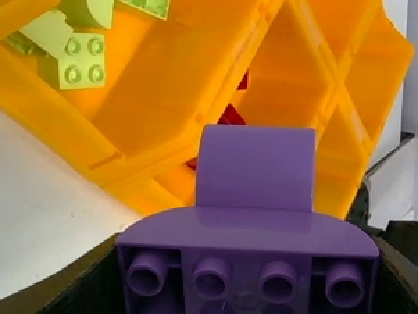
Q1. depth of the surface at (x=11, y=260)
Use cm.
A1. around 33.5 cm

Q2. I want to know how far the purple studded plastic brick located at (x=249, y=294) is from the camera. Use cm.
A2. around 12.7 cm

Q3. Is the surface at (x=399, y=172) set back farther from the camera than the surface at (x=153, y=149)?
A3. yes

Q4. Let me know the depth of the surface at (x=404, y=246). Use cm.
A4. around 56.6 cm

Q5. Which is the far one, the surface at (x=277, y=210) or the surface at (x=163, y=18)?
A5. the surface at (x=163, y=18)

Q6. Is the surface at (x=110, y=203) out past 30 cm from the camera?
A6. yes

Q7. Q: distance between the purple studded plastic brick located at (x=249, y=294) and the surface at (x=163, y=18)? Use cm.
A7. around 26.5 cm

